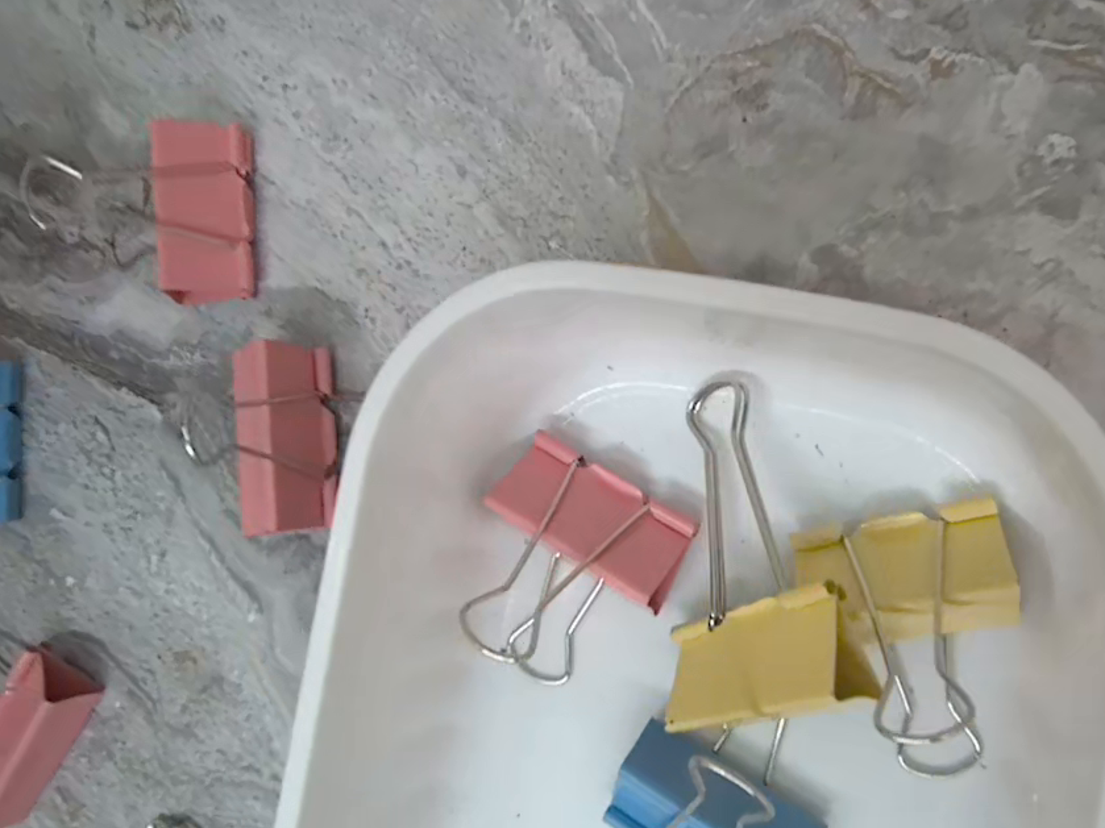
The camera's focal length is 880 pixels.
What's the physical length of the pink clip at pixel [202, 157]?
5.2 cm.
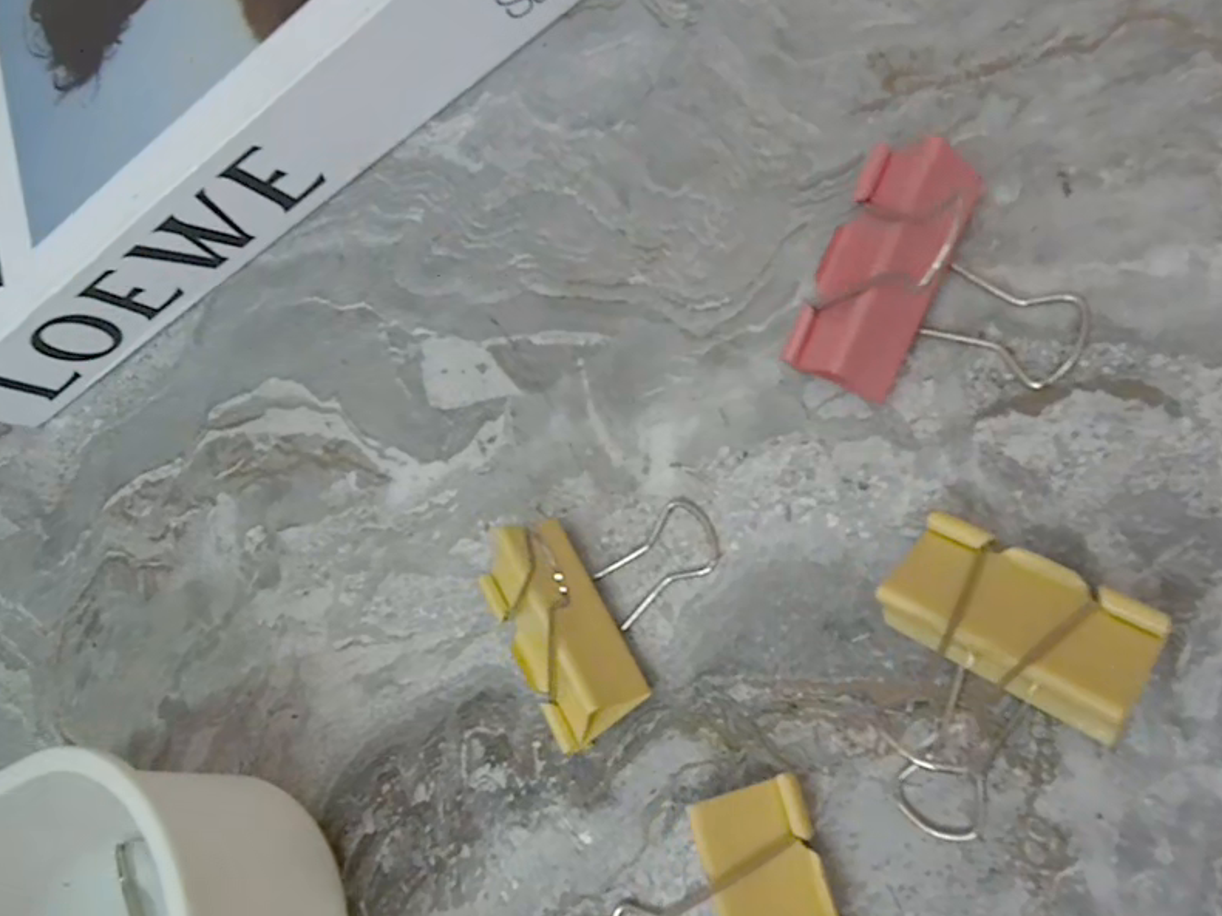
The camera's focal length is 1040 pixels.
What's the physical length of the yellow clip at pixel [987, 604]?
5.1 cm.
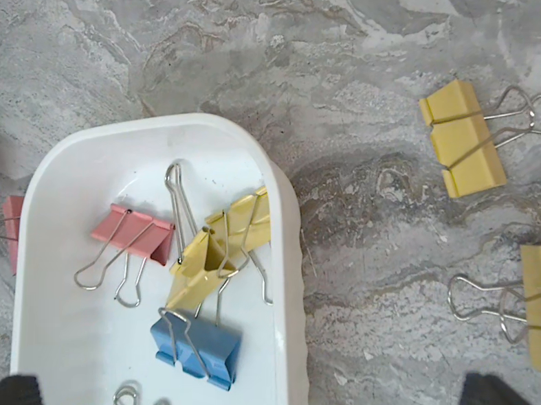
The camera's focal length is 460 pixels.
What's the physical length of the blue clip at pixel [205, 349]?
5.3 cm.
